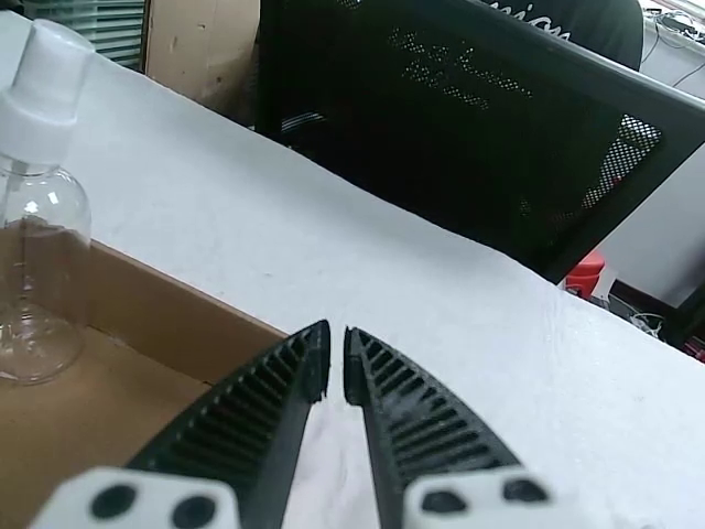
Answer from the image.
Give the depth of the spot at [643, 319] relative to the camera. (Unit: inches)

52.7 in

What's the depth of the spot at [289, 429] in this frame? (Unit: inches)

4.0 in

the depth at the spot at [563, 359]? (Unit: inches)

13.6 in

